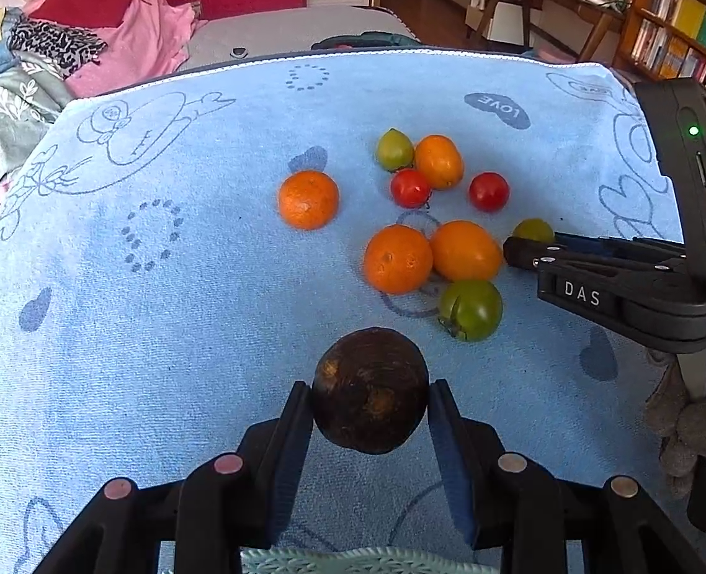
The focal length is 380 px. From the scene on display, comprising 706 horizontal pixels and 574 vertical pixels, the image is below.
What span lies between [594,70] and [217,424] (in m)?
0.671

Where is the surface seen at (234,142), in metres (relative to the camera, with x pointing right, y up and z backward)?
(-0.101, 0.122, -0.297)

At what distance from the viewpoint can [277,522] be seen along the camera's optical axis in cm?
7.0

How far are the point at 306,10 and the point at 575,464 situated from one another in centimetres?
226.1

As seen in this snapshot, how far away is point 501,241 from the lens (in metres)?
0.248

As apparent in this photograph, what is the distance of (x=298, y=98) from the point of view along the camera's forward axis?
0.344 metres

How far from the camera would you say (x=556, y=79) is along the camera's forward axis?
16.17 inches

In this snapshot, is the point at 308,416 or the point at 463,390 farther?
the point at 463,390

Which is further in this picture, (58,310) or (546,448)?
(58,310)

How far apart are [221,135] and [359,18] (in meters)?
1.756

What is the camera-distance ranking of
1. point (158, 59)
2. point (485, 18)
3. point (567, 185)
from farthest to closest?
point (485, 18)
point (158, 59)
point (567, 185)

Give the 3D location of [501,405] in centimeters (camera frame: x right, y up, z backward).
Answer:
(7.9, -6.3, -18.7)

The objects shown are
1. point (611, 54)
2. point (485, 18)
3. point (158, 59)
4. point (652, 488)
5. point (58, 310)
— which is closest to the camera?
point (652, 488)

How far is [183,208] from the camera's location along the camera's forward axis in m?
0.254

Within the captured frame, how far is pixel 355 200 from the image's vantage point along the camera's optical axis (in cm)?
26.4

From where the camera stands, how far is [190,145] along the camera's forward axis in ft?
0.964

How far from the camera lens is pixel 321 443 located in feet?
0.574

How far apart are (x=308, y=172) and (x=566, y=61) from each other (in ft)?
7.209

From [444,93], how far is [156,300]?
341mm

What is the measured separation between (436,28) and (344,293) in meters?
3.355

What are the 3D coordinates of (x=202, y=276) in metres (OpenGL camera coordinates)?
(-0.093, 0.007, -0.223)

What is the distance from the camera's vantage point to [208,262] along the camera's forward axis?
229 millimetres

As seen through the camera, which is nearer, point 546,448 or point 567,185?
point 546,448
